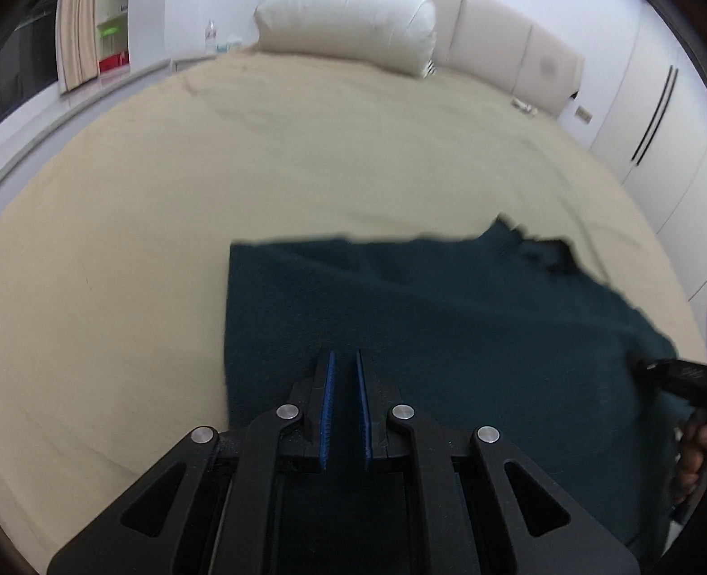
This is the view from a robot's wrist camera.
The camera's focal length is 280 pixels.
Q1. Please report the distance between the lens and pixel (282,227). Say it as you would aloud.
A1. seventeen centimetres

Q2. Which is farther from the spot the photo was taken from, pixel (112,311) or pixel (155,210)?
A2. pixel (155,210)

Q3. how much deeper in the frame is pixel (197,257) than pixel (297,409)
Say it as you would aloud.
A3. six centimetres

Q4. Say the depth of pixel (489,417). Say it as you would aloud.
A4. thirteen centimetres

Q5. What distance separates pixel (282,227) from pixel (297,409)? Say it as you would aloud.
A5. twelve centimetres

Q6. Report the depth value at pixel (481,88). Say it as you would aloud.
A6. ninety-one centimetres

